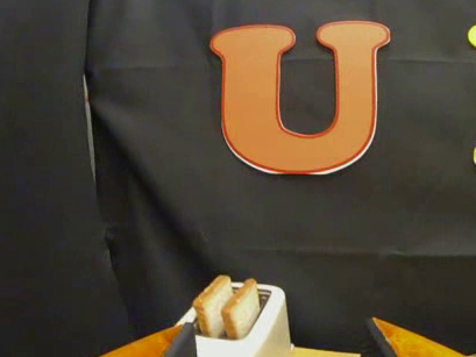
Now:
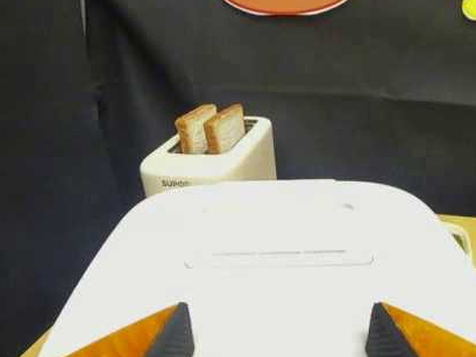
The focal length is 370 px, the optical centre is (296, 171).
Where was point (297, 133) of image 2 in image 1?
[310, 291]
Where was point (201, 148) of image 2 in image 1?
[219, 330]
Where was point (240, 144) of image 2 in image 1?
[256, 328]
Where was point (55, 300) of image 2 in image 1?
out of view
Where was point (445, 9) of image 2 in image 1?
[457, 159]
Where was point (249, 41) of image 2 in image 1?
[262, 199]
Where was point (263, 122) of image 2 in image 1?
[277, 294]
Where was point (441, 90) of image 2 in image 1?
[452, 242]
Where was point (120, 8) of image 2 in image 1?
[129, 151]
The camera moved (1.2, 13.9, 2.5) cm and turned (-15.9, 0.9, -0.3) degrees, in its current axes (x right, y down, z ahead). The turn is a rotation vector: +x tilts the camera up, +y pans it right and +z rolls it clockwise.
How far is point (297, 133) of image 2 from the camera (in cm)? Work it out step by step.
Same point in image 1: (310, 291)
Lens distortion: too large to triangulate
Depth by eye ≈ 71.1 cm
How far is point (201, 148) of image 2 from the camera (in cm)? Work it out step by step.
Same point in image 1: (219, 330)
Lens distortion: too large to triangulate
Depth by eye ≈ 44.4 cm
